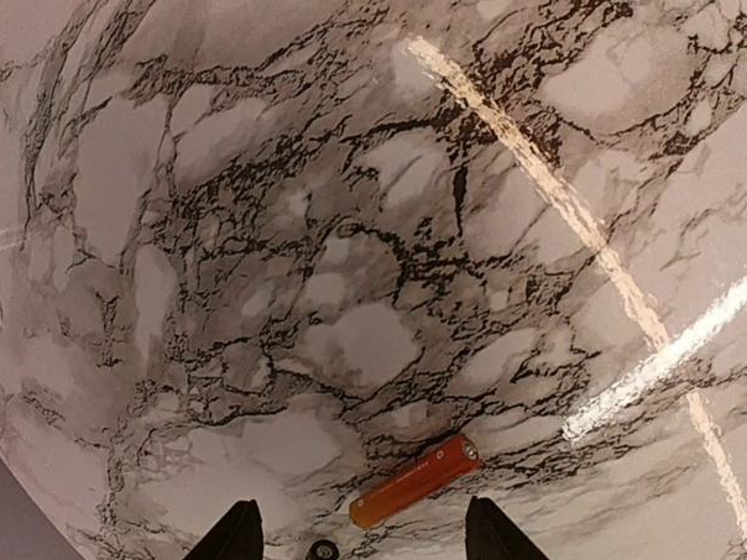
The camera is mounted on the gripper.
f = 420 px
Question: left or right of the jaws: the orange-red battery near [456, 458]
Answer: right

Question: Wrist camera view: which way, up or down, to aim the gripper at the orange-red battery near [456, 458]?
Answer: up

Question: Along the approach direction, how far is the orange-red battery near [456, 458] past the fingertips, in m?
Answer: about 0.012 m

